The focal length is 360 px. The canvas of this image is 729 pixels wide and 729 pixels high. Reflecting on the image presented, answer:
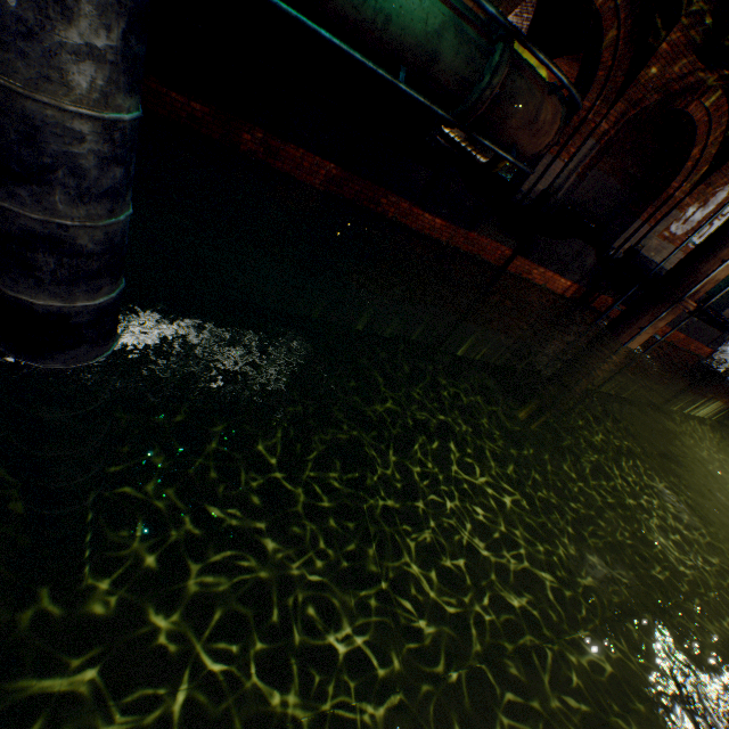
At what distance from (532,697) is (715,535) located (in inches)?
505

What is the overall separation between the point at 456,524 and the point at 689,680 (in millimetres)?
5656

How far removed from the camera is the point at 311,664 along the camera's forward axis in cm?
517

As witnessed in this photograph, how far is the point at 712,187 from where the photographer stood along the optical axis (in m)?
11.7

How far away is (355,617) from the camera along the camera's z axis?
589cm

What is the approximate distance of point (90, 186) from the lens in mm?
1664

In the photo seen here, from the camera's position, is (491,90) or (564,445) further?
(564,445)

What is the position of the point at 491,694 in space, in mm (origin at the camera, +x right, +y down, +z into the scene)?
(2047, 5315, 5875)

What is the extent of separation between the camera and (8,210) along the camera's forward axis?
5.31ft

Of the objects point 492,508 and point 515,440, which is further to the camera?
point 515,440

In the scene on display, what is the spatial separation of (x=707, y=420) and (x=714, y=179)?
16117 millimetres

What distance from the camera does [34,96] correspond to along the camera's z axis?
4.46 feet

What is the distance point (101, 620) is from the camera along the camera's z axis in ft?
14.9

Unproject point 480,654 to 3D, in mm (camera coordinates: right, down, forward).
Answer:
(2020, 5064, 6367)

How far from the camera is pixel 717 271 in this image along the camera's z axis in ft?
27.9

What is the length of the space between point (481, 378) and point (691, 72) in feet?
29.4

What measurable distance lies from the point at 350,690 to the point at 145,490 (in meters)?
4.25

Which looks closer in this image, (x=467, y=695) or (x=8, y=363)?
(x=8, y=363)

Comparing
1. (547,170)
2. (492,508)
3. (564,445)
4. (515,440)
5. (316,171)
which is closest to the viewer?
(316,171)

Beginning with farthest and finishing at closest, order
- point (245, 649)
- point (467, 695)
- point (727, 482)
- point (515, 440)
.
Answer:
point (727, 482) > point (515, 440) > point (467, 695) > point (245, 649)

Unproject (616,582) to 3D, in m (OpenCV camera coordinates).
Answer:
(6.54, 5.65, 9.45)

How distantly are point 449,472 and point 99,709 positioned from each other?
755 cm

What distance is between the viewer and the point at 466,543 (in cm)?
813
